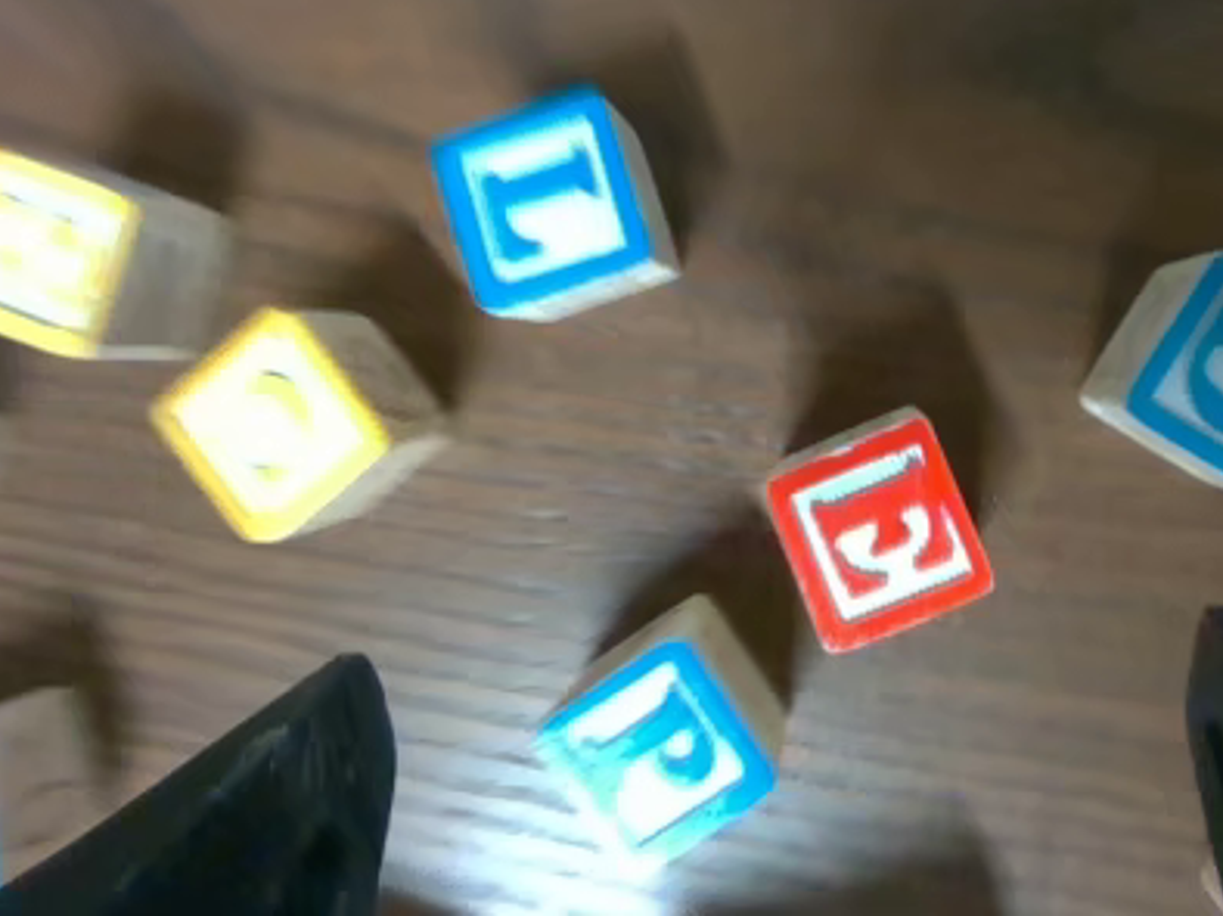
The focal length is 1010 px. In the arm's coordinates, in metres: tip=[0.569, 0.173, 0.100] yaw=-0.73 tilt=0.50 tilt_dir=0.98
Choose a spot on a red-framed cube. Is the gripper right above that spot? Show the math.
Red-framed cube: pixel (867, 507)
Going straight down, the gripper lands at: (790, 599)
Error right in the image: about 0.012 m
Error up in the image: about 0.015 m
Image right, in the arm's axes = (cos(yaw), sin(yaw)) = (cos(-0.73), sin(-0.73)) = (0.745, -0.667)
Image up, in the arm's axes = (-sin(yaw), cos(yaw)) = (0.667, 0.745)
Move = error right * image right + error up * image up = 0.012 * (0.745, -0.667) + 0.015 * (0.667, 0.745) = (0.019, 0.003) m
Goal = tip + move = (0.569, 0.173) + (0.019, 0.003) = (0.588, 0.176) m
Distance to move = sqrt(0.019^2 + 0.003^2) = 0.019 m
Lined up (within 0.02 m)? 0.019 < 0.02, so yes
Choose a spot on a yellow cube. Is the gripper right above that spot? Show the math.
Yellow cube: pixel (302, 420)
Going straight down, the gripper lands at: (790, 599)
Error right in the image: about -0.082 m
Error up in the image: about 0.029 m
Image right, in the arm's axes = (cos(yaw), sin(yaw)) = (cos(-0.73), sin(-0.73)) = (0.745, -0.667)
Image up, in the arm's axes = (-sin(yaw), cos(yaw)) = (0.667, 0.745)
Move = error right * image right + error up * image up = -0.082 * (0.745, -0.667) + 0.029 * (0.667, 0.745) = (-0.042, 0.076) m
Goal = tip + move = (0.569, 0.173) + (-0.042, 0.076) = (0.527, 0.249) m
Distance to move = sqrt((-0.042)^2 + 0.076^2) = 0.087 m
Lined up (within 0.02 m)? 0.087 >= 0.02, so no
